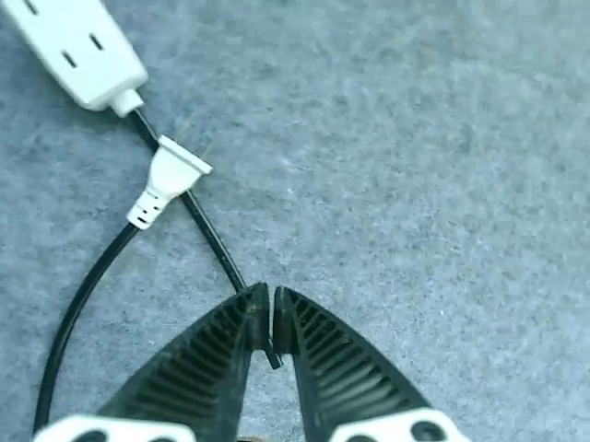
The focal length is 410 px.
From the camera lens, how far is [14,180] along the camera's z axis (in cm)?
17.1

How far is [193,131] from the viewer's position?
178 mm

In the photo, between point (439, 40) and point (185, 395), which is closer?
point (185, 395)

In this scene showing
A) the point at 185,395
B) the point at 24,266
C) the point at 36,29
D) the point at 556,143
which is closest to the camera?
the point at 185,395

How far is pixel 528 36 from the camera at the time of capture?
0.19 meters

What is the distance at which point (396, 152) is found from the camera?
0.19 m

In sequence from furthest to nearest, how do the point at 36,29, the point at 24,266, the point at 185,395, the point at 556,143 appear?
the point at 556,143, the point at 24,266, the point at 36,29, the point at 185,395

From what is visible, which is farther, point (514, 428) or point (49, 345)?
point (514, 428)

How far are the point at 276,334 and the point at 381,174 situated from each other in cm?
10.1

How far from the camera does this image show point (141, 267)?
0.18 m

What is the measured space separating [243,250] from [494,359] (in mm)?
135

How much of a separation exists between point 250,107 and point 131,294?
0.10m

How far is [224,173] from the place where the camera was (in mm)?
182

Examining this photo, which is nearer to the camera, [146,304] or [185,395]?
[185,395]

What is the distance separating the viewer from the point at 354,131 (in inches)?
7.36

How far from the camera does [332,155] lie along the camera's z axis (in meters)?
0.19

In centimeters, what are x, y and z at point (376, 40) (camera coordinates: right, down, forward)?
(3.1, -8.0, 18.5)

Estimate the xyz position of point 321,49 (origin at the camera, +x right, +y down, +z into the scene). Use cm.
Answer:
(0.7, -7.5, 18.2)

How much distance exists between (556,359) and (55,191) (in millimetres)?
249

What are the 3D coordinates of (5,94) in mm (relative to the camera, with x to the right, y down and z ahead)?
(-121, -51, 167)

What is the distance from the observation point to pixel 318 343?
0.328ft

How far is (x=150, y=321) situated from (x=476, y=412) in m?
0.17

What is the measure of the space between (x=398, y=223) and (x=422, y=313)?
46 mm
